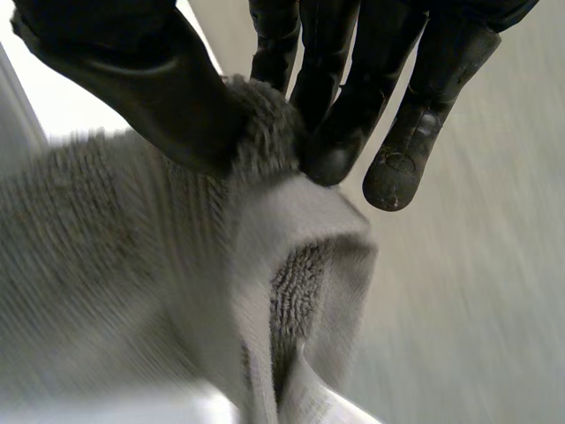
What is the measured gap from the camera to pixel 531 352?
0.552 meters

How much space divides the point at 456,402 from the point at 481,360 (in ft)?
0.308

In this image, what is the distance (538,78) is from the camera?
48.8 cm

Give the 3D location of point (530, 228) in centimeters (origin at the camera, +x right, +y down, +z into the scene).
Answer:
(38.0, 2.9, 52.3)

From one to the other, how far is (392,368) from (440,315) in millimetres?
140

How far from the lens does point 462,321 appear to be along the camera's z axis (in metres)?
0.582

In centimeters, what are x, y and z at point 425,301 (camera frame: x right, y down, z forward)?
(25.2, 16.0, 59.8)

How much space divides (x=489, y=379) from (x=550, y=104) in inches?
17.59

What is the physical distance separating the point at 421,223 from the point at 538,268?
0.182 metres

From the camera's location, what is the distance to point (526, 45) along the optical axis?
0.486 meters

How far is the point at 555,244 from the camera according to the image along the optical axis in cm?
51.5

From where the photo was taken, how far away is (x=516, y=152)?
513mm

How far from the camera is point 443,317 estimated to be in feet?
1.942

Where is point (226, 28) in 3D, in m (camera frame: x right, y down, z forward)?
(-0.098, -0.333, 0.639)

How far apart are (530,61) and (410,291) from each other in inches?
15.40

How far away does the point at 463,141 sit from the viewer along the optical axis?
21.05 inches

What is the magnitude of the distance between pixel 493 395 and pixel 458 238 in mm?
280

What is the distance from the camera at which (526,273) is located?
0.535 m
